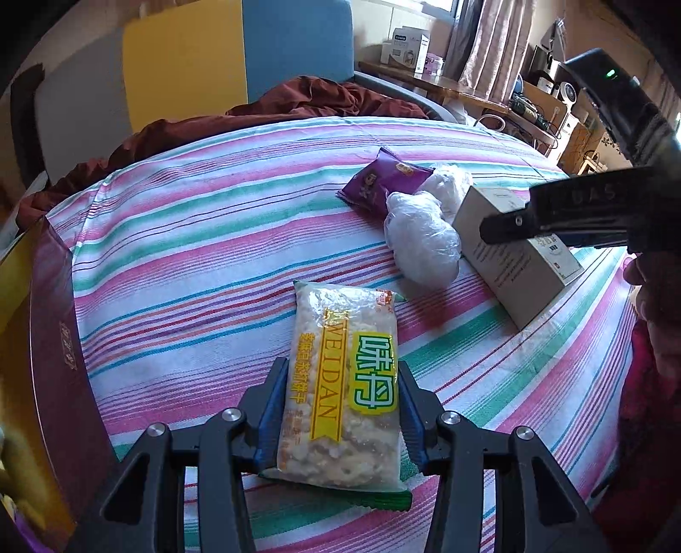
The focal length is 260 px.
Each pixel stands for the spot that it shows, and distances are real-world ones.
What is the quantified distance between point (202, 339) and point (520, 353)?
0.642 ft

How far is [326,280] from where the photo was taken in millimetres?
158

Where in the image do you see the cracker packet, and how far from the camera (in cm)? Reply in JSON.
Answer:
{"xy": [341, 383], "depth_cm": 9.9}

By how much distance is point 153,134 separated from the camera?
24.0 cm

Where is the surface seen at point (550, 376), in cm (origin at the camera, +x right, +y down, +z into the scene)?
(14.7, 5.6, 13.1)

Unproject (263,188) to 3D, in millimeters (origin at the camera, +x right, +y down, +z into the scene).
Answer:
(-65, -94, 208)

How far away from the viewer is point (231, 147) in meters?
0.25

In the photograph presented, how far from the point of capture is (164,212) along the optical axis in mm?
183

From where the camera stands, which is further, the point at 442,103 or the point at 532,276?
the point at 442,103

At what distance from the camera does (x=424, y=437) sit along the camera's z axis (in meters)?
0.07

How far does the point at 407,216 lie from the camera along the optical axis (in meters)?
0.15

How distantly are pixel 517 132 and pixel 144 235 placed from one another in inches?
85.44

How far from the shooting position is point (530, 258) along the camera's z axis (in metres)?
0.13

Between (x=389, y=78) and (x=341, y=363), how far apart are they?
3.737 ft

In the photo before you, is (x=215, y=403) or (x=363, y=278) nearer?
(x=215, y=403)

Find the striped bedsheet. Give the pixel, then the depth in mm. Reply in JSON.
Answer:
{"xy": [191, 238], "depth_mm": 167}

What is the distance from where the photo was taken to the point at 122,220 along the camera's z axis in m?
0.17

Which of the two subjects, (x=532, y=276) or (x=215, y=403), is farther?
(x=532, y=276)

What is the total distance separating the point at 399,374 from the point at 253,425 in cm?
6.1

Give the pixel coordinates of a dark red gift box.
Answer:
[55,341]
